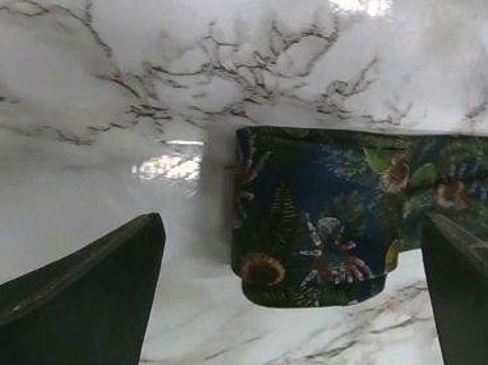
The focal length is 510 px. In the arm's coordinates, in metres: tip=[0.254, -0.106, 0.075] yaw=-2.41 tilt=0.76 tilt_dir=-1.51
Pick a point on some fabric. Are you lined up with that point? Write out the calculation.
Fabric: pixel (329, 200)
Going straight down, the gripper lands at: (230, 180)
Offset right in the picture ≈ 0.028 m
Offset up in the picture ≈ -0.006 m
Picture right, in the arm's axes = (cos(yaw), sin(yaw)) = (cos(-2.41), sin(-2.41)) = (-0.744, -0.668)
Picture up, in the arm's axes = (-sin(yaw), cos(yaw)) = (0.668, -0.744)
Move = offset right × picture right + offset up × picture up = 0.028 × (-0.744, -0.668) + (-0.006) × (0.668, -0.744) = (-0.025, -0.014) m
New position = tip + move = (0.254, -0.106) + (-0.025, -0.014) = (0.229, -0.120) m
Distance to move = √((-0.025)² + (-0.014)²) = 0.029 m
Lined up (within 0.02 m)? 0.029 ≥ 0.02, so no
